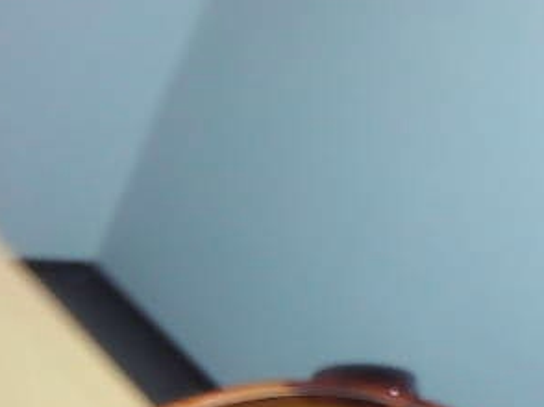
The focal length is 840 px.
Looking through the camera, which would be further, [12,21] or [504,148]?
[12,21]

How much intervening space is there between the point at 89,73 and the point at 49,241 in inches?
21.15

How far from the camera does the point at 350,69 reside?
214.4cm

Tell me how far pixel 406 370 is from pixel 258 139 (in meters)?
0.79

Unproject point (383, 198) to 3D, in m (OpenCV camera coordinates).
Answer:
(0.266, -0.013, 2.014)

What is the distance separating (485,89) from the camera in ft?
6.10

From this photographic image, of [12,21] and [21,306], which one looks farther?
[12,21]

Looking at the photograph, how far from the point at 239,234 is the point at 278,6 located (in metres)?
0.62

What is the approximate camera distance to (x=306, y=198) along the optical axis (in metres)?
2.19

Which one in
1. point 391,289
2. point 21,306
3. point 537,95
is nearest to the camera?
point 21,306

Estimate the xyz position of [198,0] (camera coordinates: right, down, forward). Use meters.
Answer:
(-0.200, -0.573, 2.531)

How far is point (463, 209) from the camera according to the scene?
6.083 feet

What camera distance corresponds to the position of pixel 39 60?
2325 mm

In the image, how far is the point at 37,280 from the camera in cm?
262.6

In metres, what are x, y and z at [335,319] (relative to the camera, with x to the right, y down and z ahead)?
(0.155, 0.286, 2.073)

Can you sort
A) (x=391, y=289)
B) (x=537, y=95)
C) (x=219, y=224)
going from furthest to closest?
(x=219, y=224), (x=391, y=289), (x=537, y=95)

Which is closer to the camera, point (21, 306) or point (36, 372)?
point (36, 372)

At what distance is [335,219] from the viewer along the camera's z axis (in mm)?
2114

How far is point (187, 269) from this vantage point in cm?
249.2

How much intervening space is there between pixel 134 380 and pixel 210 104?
2.631 ft

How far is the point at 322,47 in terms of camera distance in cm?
222.0

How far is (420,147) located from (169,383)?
98.1 cm

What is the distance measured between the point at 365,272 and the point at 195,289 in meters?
0.62
